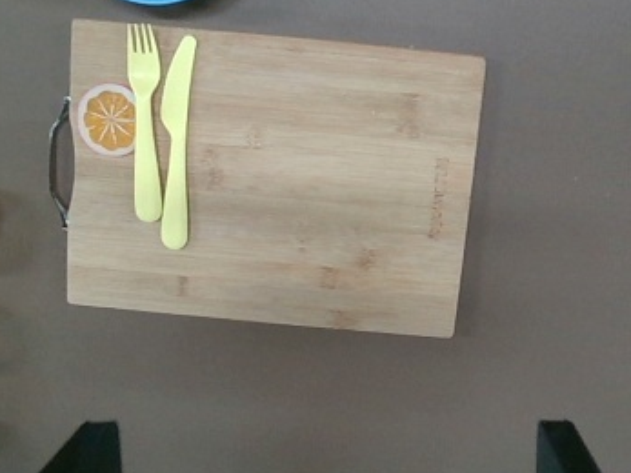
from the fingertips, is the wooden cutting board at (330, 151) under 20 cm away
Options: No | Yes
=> No
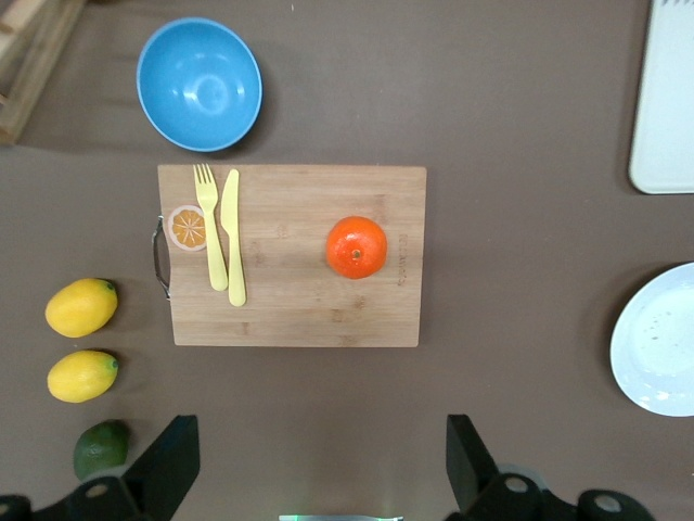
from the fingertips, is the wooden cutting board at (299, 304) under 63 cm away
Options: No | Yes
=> Yes
